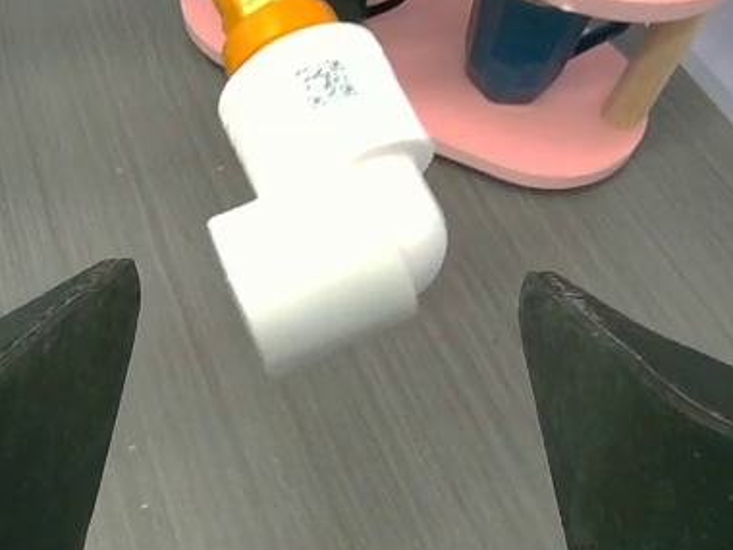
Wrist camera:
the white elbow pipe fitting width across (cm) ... 5
